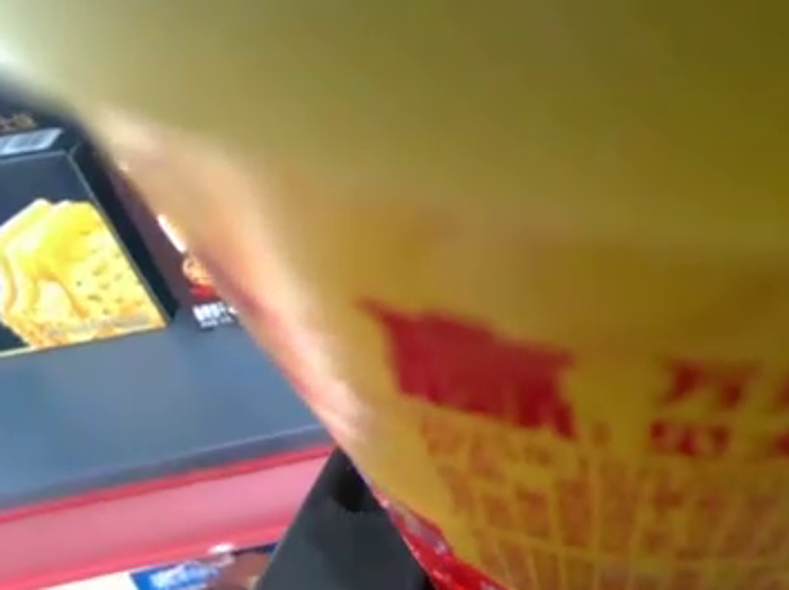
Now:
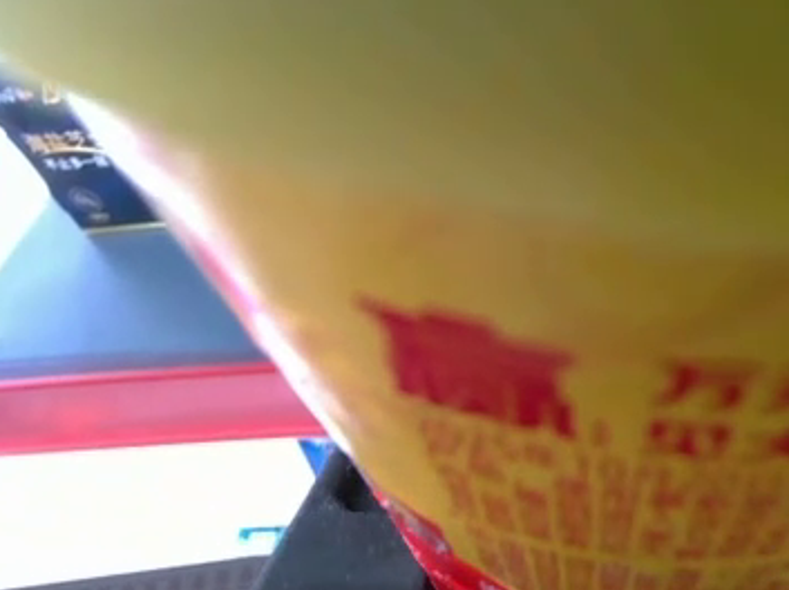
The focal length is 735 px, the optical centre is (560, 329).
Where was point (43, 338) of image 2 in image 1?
out of view
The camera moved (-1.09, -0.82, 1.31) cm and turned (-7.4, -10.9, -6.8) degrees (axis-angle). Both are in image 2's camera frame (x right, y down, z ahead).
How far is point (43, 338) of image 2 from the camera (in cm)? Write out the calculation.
Same point in image 1: out of view, so can't triangulate
Depth by eye ~ 36.6 cm
